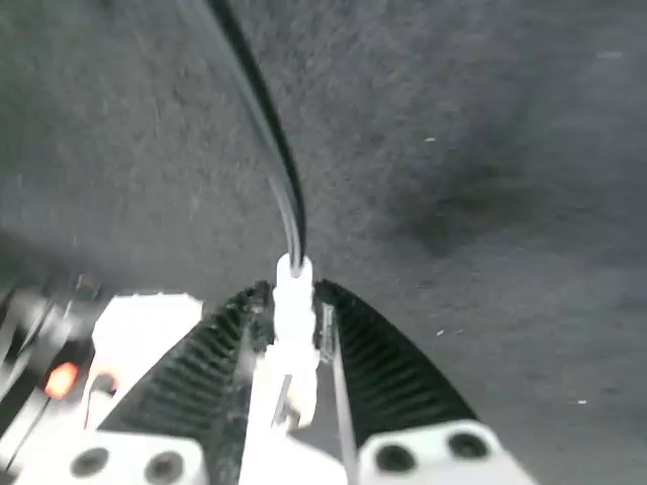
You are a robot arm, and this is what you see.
[INFO] distance camera to the spot at pixel (322, 212): 16 centimeters.
[INFO] camera-to-spot at pixel (313, 270) distance: 19 centimeters.
[INFO] depth reading for the spot at pixel (238, 270): 20 centimeters.
